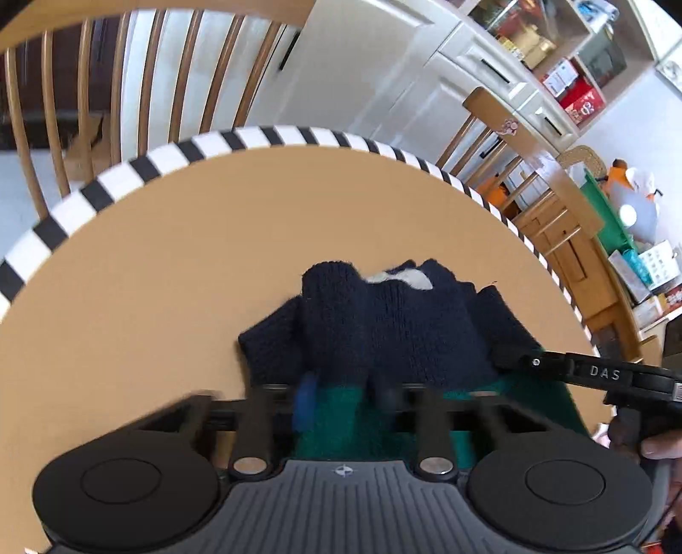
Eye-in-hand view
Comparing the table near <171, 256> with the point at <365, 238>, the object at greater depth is the point at <365, 238>.
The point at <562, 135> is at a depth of 102.3 centimeters.
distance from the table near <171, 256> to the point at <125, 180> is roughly 8.0 centimeters
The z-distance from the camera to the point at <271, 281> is 21.1 centimeters.
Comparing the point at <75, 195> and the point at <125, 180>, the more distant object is the point at <125, 180>.
